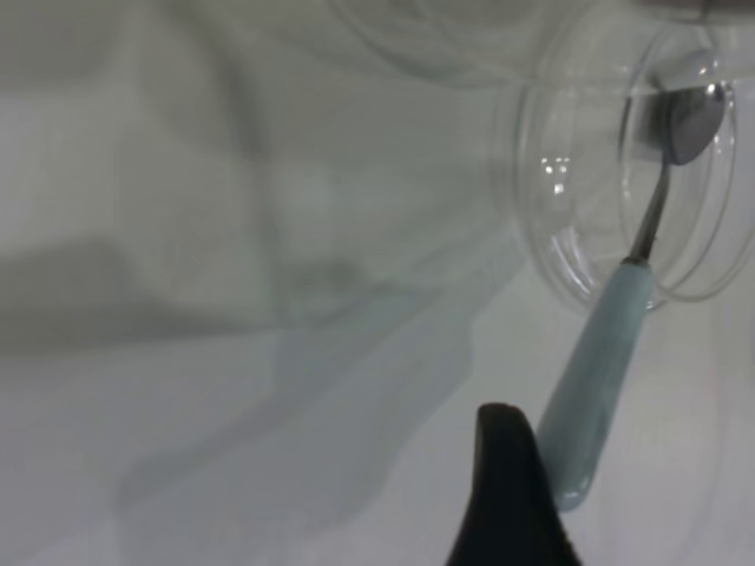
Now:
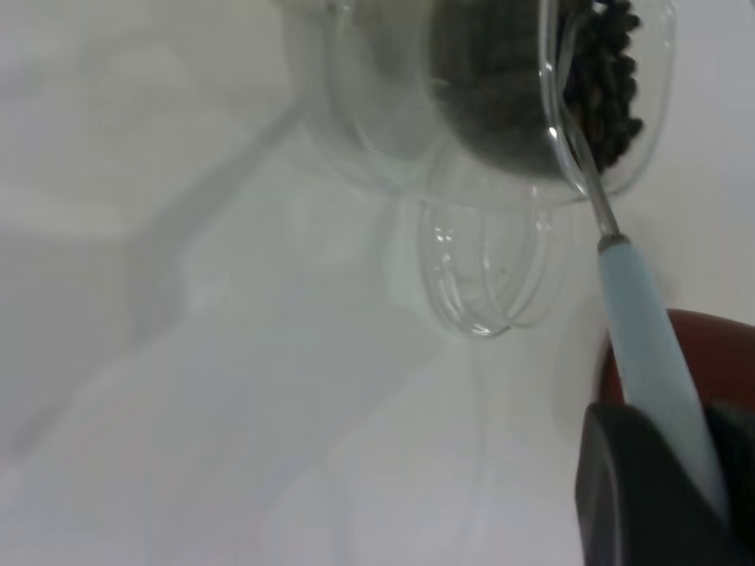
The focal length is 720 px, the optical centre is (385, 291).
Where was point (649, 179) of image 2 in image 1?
out of view
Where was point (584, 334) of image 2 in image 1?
out of view
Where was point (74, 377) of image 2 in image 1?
out of view
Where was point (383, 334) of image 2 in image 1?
[466, 327]
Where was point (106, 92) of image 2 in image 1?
out of view
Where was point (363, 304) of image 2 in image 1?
[427, 288]
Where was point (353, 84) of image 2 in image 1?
out of view
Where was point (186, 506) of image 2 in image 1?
out of view
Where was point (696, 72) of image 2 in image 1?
out of view
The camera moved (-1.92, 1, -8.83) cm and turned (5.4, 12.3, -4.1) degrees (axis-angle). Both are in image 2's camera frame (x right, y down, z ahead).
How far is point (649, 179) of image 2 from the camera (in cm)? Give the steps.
Same point in image 1: out of view, so can't triangulate
Depth ≈ 45.0 cm
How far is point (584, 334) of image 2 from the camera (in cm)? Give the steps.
Same point in image 1: out of view, so can't triangulate
Depth ≈ 40.3 cm
